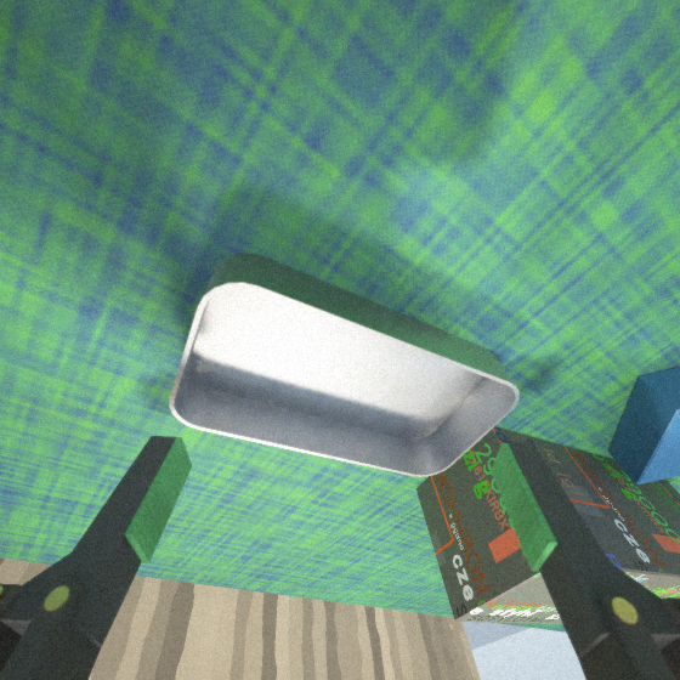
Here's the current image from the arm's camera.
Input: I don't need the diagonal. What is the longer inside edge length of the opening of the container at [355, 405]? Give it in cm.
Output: 13 cm.
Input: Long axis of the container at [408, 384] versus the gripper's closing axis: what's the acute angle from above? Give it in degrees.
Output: 27°.
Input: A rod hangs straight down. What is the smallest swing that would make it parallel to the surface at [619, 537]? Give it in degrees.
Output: 0°.
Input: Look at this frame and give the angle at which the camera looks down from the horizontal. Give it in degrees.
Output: 53°.
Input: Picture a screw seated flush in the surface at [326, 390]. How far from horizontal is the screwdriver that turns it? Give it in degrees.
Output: 90°.
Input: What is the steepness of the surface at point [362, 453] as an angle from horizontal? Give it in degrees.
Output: 90°.
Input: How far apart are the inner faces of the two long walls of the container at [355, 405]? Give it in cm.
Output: 7 cm.
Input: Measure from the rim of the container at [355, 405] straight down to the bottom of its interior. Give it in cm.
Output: 2 cm.
